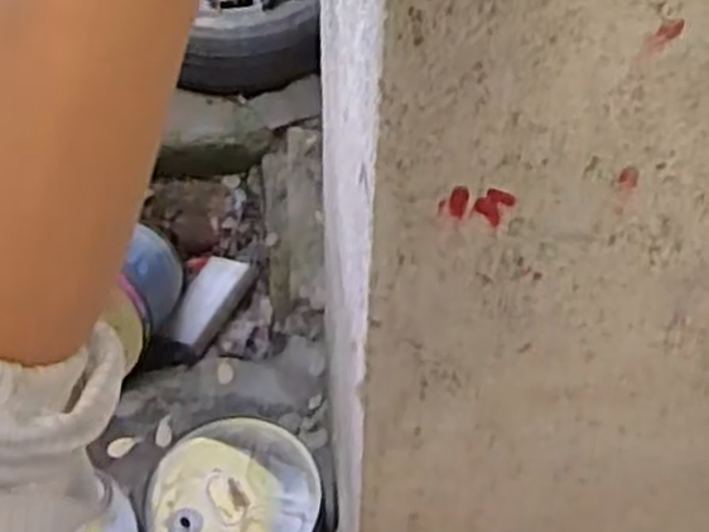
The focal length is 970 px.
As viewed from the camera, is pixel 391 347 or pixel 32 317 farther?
pixel 391 347

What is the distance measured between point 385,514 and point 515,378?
0.268m

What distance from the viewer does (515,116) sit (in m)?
0.501

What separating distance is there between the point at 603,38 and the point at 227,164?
1778 mm

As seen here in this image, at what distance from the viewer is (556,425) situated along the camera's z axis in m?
0.815

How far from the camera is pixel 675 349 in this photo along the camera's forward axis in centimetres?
72.1

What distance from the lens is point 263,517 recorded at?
1.390 meters

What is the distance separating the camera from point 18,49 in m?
0.254

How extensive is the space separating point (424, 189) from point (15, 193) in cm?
31.3

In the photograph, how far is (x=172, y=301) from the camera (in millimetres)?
2068

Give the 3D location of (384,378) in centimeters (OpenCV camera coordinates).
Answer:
(2.2, 8.4, 72.6)

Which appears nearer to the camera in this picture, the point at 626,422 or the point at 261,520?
the point at 626,422

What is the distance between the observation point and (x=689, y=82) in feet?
1.606

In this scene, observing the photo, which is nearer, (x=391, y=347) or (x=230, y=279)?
(x=391, y=347)

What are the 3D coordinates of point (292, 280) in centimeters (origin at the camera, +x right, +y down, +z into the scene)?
(-13.2, 3.0, 204.9)

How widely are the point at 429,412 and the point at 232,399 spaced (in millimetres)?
1127

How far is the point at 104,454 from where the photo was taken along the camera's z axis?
5.739ft

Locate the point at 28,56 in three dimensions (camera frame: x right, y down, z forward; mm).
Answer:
(-85, -55, 252)

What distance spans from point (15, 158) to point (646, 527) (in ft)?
3.079

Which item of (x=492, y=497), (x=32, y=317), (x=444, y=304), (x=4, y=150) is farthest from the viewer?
(x=492, y=497)

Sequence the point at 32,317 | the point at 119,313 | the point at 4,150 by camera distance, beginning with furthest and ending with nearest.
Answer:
the point at 119,313
the point at 32,317
the point at 4,150

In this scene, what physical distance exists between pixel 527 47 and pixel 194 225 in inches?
70.85

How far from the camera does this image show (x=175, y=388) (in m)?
1.873
